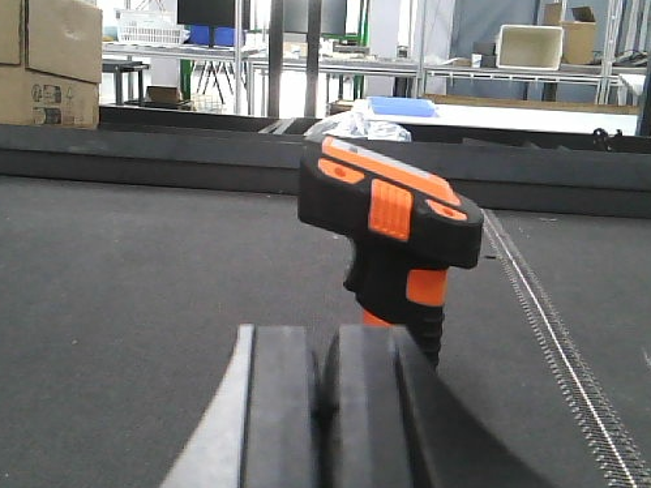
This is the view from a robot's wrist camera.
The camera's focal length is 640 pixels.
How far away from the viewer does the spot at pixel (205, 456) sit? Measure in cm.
Around 8.6 cm.
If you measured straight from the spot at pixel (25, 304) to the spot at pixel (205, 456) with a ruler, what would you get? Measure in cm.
Somewhere around 53.1 cm.
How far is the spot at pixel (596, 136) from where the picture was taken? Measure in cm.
The camera is 175.9 cm from the spot at pixel (596, 136).
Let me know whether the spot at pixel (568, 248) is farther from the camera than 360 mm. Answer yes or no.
yes
